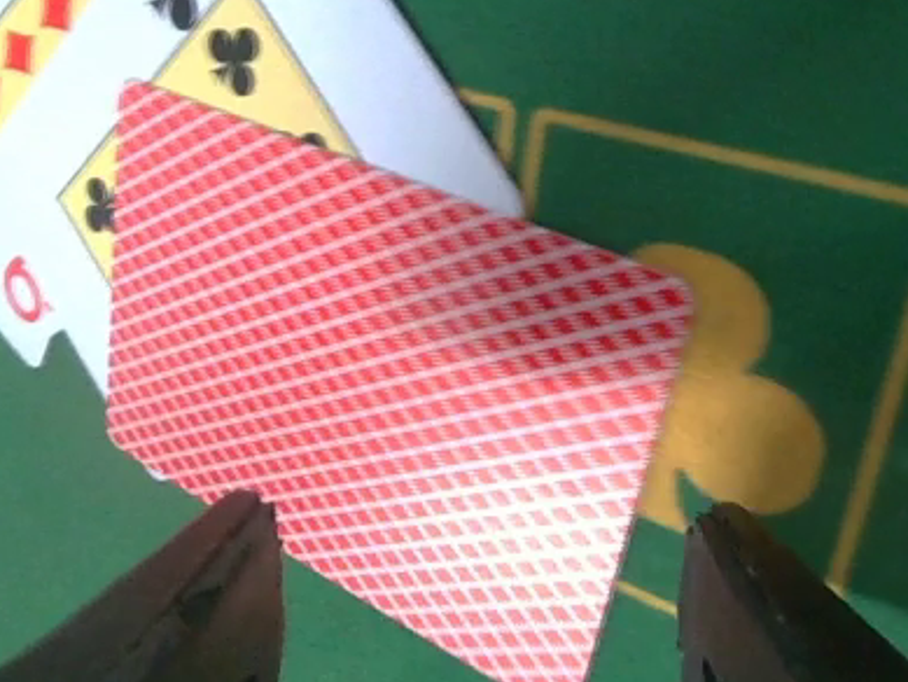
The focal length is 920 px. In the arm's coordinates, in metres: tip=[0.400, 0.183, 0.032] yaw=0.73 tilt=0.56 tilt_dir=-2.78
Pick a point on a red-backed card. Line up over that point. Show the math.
Red-backed card: at (423, 367)
Where the gripper would land: (559, 479)
Error right in the image ≈ -0.019 m
Error up in the image ≈ 0.010 m
Image right, in the arm's axes = (cos(yaw), sin(yaw)) = (cos(0.73), sin(0.73)) = (0.745, 0.667)
Image up, in the arm's axes = (-sin(yaw), cos(yaw)) = (-0.667, 0.745)
Move = error right * image right + error up * image up = -0.019 * (0.745, 0.667) + 0.010 * (-0.667, 0.745) = (-0.021, -0.005) m
Target = tip + move = (0.400, 0.183) + (-0.021, -0.005) = (0.379, 0.178) m
Length of the move = sqrt((-0.021)^2 + (-0.005)^2) = 0.022 m
Lined up before moving (within 0.02 m)? 0.022 >= 0.02, so no
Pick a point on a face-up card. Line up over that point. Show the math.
Face-up card: at (241, 3)
Where the gripper would land: (559, 479)
Error right in the image ≈ -0.047 m
Error up in the image ≈ 0.054 m
Image right, in the arm's axes = (cos(yaw), sin(yaw)) = (cos(0.73), sin(0.73)) = (0.745, 0.667)
Image up, in the arm's axes = (-sin(yaw), cos(yaw)) = (-0.667, 0.745)
Move = error right * image right + error up * image up = -0.047 * (0.745, 0.667) + 0.054 * (-0.667, 0.745) = (-0.071, 0.009) m
Target = tip + move = (0.400, 0.183) + (-0.071, 0.009) = (0.329, 0.192) m
Length of the move = sqrt((-0.071)^2 + 0.009^2) = 0.072 m
Lined up before moving (within 0.02 m)? 0.072 >= 0.02, so no
